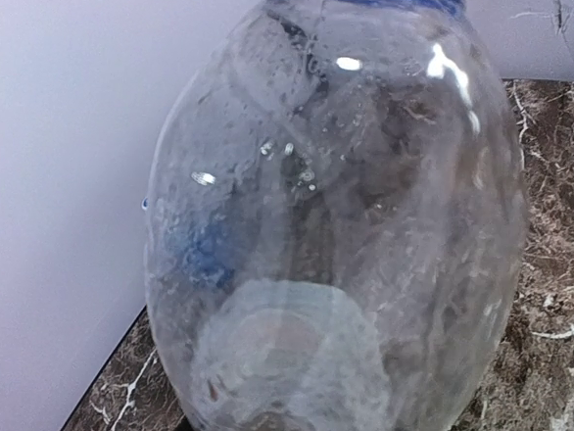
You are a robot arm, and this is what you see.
> In this picture, how far from the camera is pixel x=491, y=47, in centimeters? Round it. Digits only.
54
> Compute the depth of pixel x=494, y=19 in camera coordinates. Use centimeters. Round it. Digits only.
50
> How far is pixel x=453, y=420 from me, looking through this camera, in centimeters? Round it. Digits only.
7
> How much distance separates the camera from pixel x=61, y=40, in centimeters? Round it. Digits only.
38
> please estimate depth for pixel x=77, y=324
Use centimeters. Round it. Digits only.
45
> Compared with pixel x=128, y=407, is pixel x=130, y=124 farther from the camera?
Yes
